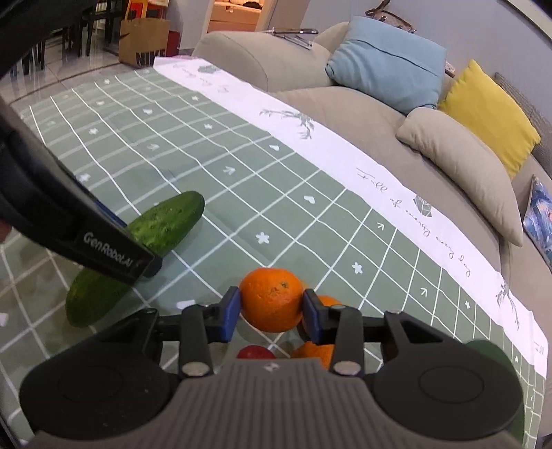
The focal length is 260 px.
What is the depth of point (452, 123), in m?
0.589
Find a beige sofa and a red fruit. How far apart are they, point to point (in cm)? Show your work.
Beige sofa: at (345, 104), depth ≈ 62.0 cm
Red fruit: at (255, 352), depth ≈ 16.8 cm
Difference across the image ≈ 48.0 cm
Depth difference = 62.0 - 16.8 = 45.2 cm
Total distance = √(difference across the image² + depth difference²) = √(48.0² + 45.2²) = 65.9 cm
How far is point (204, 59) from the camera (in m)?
0.601
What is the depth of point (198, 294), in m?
0.202
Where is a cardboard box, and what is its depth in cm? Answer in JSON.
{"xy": [143, 40], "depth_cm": 121.2}
